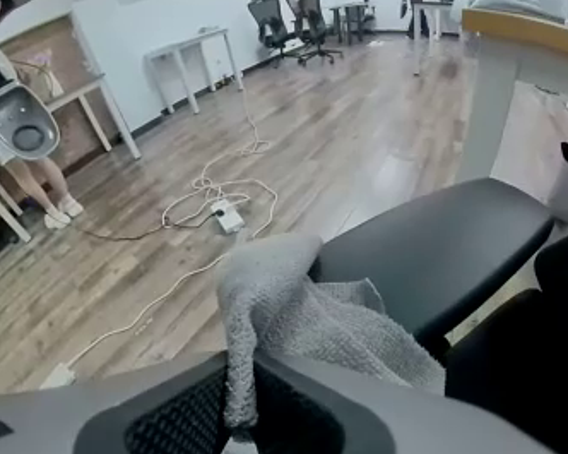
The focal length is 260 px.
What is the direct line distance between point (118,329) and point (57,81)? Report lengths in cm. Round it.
218

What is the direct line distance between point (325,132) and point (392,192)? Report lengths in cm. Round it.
74

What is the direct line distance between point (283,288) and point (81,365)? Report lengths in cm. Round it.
108

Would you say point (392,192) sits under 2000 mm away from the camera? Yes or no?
Yes

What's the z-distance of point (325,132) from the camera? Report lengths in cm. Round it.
169

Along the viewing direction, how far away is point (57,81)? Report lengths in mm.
1508

